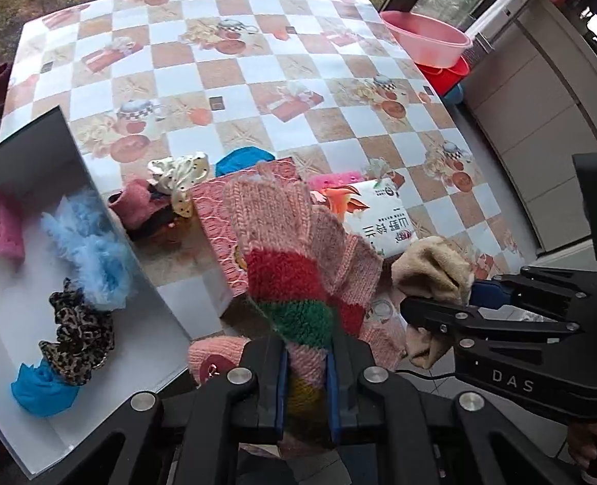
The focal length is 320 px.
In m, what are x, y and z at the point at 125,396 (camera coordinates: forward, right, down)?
(0.253, -0.173, 0.154)

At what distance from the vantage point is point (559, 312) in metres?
0.14

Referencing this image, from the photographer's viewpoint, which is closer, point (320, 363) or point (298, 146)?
point (320, 363)

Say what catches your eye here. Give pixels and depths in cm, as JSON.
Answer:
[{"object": "pink-red-green striped knit glove", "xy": [300, 259], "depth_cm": 9.5}]

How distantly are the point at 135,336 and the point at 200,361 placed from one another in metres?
0.20

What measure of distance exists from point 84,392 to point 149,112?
0.35 metres

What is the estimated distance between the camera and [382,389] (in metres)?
0.07

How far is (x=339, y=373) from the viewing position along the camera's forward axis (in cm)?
8.1

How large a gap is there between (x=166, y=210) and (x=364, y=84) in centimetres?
39.9

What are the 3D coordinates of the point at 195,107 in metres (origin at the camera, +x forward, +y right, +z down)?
(0.382, -0.140, -0.180)

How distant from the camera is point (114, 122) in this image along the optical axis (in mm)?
340

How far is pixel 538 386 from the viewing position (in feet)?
0.28

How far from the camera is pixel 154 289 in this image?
11.71 inches

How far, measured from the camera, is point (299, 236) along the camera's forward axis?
0.10 meters

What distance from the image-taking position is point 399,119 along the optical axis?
49.3 centimetres

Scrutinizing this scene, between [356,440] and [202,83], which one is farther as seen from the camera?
[202,83]

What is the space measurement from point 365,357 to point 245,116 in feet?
1.26

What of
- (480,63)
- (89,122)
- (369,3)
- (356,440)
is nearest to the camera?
(356,440)
